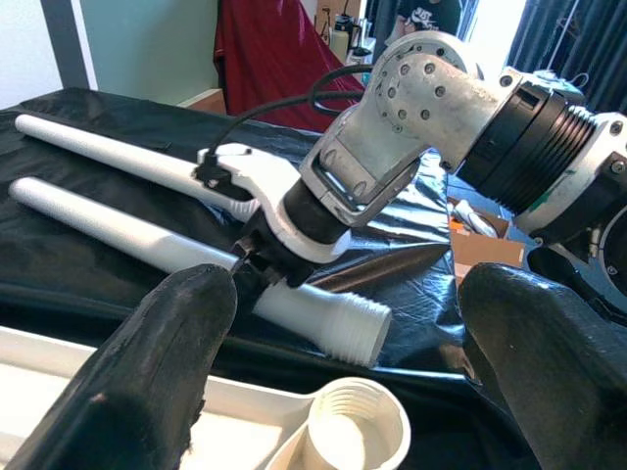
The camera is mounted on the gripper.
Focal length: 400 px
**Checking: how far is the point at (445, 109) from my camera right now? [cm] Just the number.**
18.9

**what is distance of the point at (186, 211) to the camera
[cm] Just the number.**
39.5

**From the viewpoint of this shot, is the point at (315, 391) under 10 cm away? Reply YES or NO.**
NO.

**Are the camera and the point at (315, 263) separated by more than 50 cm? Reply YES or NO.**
NO.

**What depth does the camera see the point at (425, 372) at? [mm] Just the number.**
270

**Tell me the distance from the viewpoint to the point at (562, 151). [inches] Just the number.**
7.1

